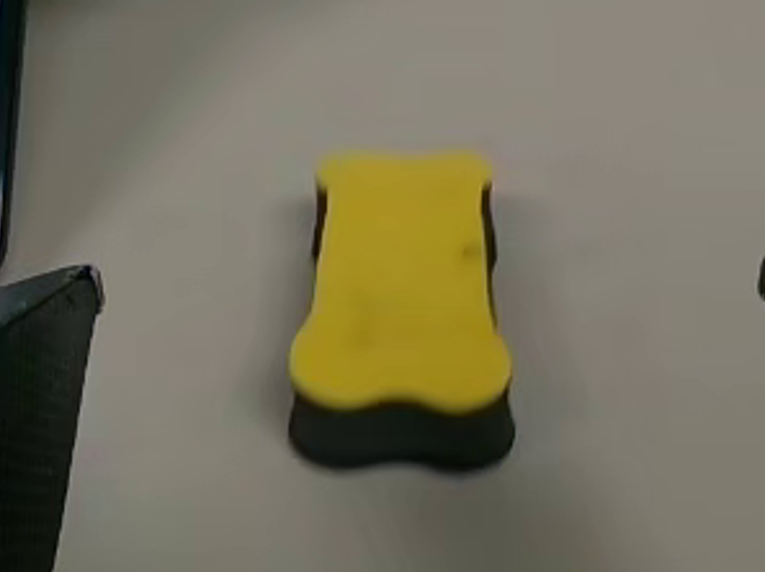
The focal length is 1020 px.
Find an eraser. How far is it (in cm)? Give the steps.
Pixel: (403, 302)
Opposite edges: (307, 311), (495, 311)
Span in pixels = 495 - 307 = 188 px
True span ≈ 3.7 cm
Depth = focal length × true span / span in pixels = 1020 × 3.7 / 188 = 20.1 cm
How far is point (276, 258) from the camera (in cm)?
23.6
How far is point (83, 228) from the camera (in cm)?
24.8
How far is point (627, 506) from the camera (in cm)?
18.4
